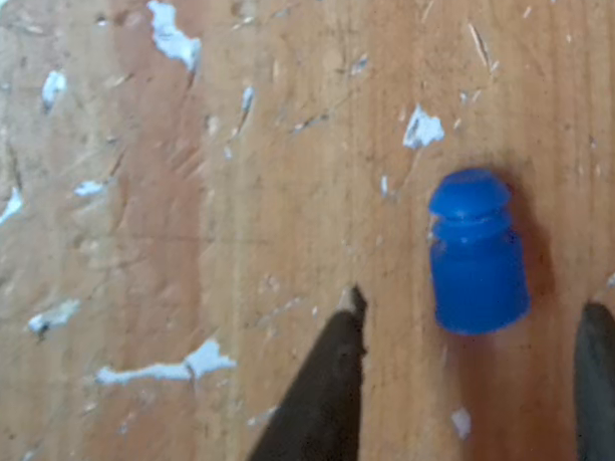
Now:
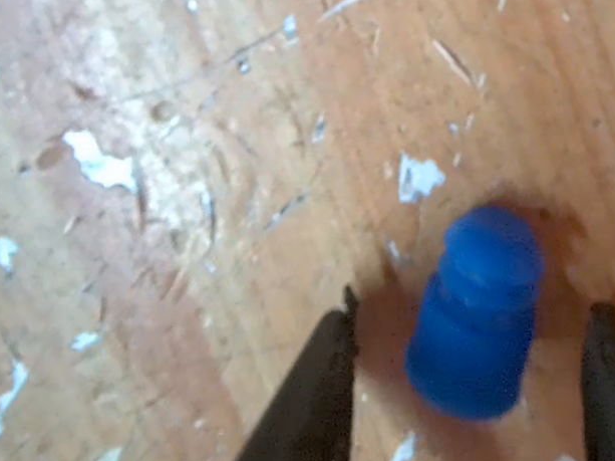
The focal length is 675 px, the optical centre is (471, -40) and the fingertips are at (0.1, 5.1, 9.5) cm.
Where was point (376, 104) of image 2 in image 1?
[411, 59]
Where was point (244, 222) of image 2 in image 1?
[271, 123]
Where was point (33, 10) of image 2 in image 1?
out of view
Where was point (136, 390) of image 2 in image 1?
[117, 248]
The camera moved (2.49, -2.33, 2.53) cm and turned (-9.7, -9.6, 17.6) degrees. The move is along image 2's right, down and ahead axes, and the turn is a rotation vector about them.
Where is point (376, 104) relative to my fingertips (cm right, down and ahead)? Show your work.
Same point in image 1: (411, 59)
Lens distortion: small
Without the rotation = (411, 59) rotated by (9.7, 9.6, -17.6) degrees = (538, -58)
Parallax in x = 538 − 376 = 162 px
Pixels from centre = 538 − 471 = 67 px
Depth = (focal length × move right − pixels from centre × move ahead) ÷ parallax = (675 × 2.49 − 67 × 2.53) ÷ 162 = (1680.75 − 169.51) ÷ 162 = 1511.24 ÷ 162 = 9.3 cm
Right of the camera = (x − centre x) × depth ÷ focal length = (376 − 471) × 9.3 ÷ 675 = -1.3 cm
Down from the camera = (y − centre y) × depth ÷ focal length = (104 − (-40)) × 9.3 ÷ 675 = 2.0 cm
From the fingertips = (right, down, depth) − fingertips = (-1.3, 2.0, 9.3) − (0.1, 5.1, 9.5) = (-1.4, -3.1, -0.2) cm
Between the fingers? no
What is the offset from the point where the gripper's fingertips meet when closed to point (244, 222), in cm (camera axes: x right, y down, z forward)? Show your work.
Same point in image 1: (271, 123)
Lens distortion: small
Without the rotation = (271, 123) rotated by (9.7, 9.6, -17.6) degrees = (430, 37)
Parallax in x = 430 − 244 = 186 px
Pixels from centre = 430 − 471 = -41 px
Depth = (focal length × move right − pixels from centre × move ahead) ÷ parallax = (675 × 2.49 − (-41) × 2.53) ÷ 186 = (1680.75 − (-103.73)) ÷ 186 = 1784.48 ÷ 186 = 9.6 cm
Right of the camera ≈ -3.2 cm
Down from the camera ≈ 3.5 cm
From the fingertips = (right, down, depth) − fingertips = (-3.2, 3.5, 9.6) − (0.1, 5.1, 9.5) = (-3.3, -1.6, 0.1) cm
Between the fingers? maybe
